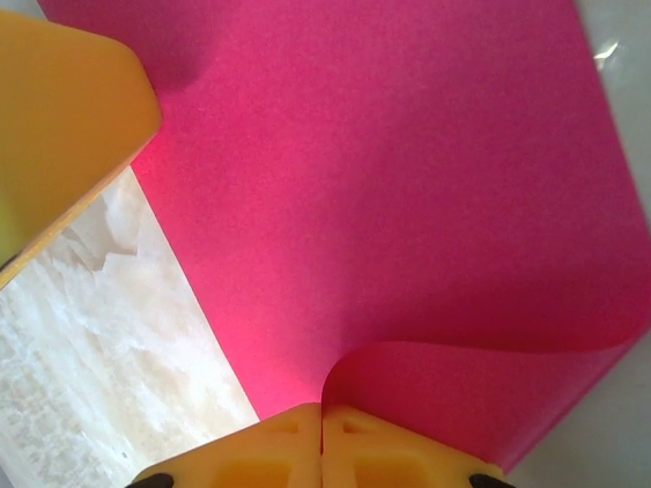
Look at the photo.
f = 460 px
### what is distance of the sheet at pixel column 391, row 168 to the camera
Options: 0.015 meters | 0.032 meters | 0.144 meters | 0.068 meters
0.068 meters

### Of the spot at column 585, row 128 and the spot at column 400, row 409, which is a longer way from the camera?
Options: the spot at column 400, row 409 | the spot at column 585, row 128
the spot at column 400, row 409

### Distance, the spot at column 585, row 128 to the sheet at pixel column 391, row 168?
0.026 meters

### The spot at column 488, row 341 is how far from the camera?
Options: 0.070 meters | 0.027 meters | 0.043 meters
0.070 meters

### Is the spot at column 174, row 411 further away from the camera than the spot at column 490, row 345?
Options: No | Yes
Yes

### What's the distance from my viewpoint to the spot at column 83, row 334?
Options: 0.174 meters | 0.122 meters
0.174 meters

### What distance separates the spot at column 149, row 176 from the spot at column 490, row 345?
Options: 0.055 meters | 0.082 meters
0.082 meters

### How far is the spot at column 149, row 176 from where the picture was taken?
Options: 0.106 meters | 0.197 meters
0.106 meters

